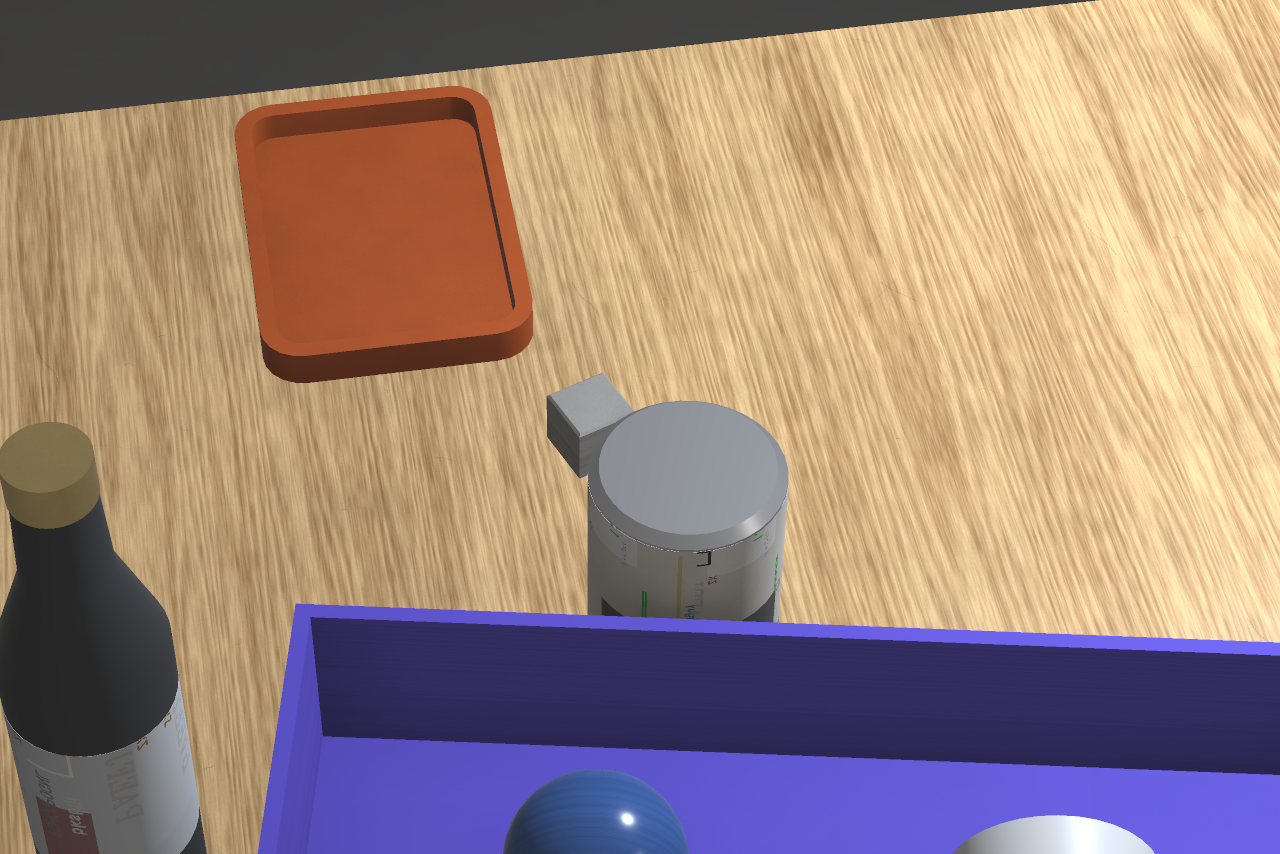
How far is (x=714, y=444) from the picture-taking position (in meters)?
1.12

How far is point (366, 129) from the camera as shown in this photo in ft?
4.57

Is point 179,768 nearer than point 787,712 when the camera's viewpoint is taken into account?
Yes

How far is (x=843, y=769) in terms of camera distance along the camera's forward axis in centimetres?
114.7

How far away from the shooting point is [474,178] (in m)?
1.37

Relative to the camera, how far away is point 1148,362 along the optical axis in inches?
51.24

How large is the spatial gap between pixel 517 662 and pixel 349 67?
5.208ft

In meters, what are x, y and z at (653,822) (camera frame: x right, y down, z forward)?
(0.005, 0.138, 1.057)

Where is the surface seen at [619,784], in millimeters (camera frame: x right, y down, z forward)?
(-7, 126, 1064)

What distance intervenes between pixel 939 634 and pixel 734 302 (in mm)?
267

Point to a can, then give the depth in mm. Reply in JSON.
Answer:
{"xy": [686, 516], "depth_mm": 1092}

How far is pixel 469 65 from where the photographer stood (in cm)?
264.2

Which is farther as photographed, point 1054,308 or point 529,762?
point 1054,308

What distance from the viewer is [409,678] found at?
112.6cm

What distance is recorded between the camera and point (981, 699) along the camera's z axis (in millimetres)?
1122

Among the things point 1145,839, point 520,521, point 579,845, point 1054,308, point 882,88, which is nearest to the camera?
point 579,845

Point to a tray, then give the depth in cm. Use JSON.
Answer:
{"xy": [381, 235], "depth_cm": 134.4}

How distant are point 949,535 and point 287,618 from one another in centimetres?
27.0

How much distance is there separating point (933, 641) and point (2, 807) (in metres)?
0.35
